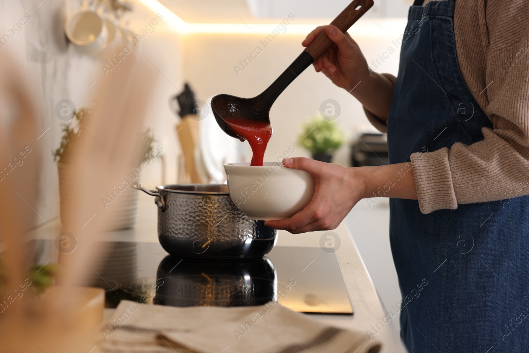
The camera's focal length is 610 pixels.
How long is it, the stainless steel saucepan?
=> It's 261 mm long.
So how long's the white ceramic bowl?
=> Best guess, 130 mm.
How far from the camera would you say the stainless steel saucepan is?
=> Roughly 1027 mm.
